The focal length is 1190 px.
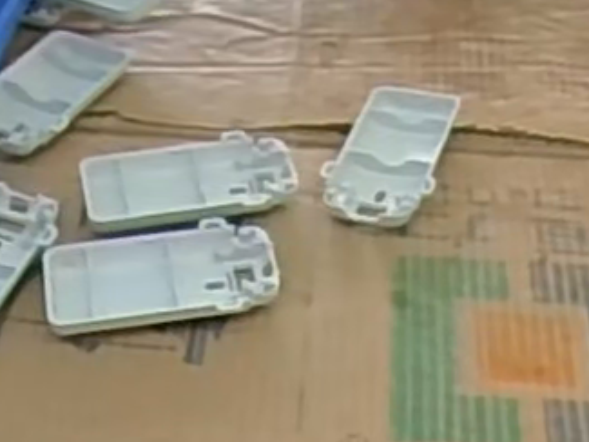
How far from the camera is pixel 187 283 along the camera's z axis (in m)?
0.508

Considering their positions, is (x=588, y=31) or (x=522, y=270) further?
(x=588, y=31)

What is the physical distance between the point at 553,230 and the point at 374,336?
107 mm

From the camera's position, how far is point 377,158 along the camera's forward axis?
0.562 m

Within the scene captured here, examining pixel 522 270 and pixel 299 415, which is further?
pixel 522 270

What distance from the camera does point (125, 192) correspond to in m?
0.541

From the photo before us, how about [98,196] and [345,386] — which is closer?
[345,386]

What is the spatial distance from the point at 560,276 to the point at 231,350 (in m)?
0.150

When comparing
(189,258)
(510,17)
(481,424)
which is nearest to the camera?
(481,424)

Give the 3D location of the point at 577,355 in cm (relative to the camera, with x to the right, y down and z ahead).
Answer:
(11.8, 5.6, 49.0)

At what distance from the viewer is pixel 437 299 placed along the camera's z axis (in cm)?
51.2

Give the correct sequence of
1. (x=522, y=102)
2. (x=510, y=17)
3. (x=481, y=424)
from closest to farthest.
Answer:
(x=481, y=424), (x=522, y=102), (x=510, y=17)

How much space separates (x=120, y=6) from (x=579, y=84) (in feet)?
0.800

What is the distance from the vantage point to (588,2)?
2.237 feet

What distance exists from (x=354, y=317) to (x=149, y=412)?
95 millimetres

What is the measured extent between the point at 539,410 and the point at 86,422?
0.584 feet

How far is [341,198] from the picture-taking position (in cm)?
54.6

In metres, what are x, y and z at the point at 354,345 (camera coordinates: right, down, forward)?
(0.025, 0.052, 0.493)

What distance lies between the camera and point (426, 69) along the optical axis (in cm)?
63.1

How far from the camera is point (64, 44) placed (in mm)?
632

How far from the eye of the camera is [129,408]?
0.471m

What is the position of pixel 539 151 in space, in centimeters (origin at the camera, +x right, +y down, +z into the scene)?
(12.1, -3.5, 58.4)

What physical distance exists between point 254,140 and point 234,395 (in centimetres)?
14.0
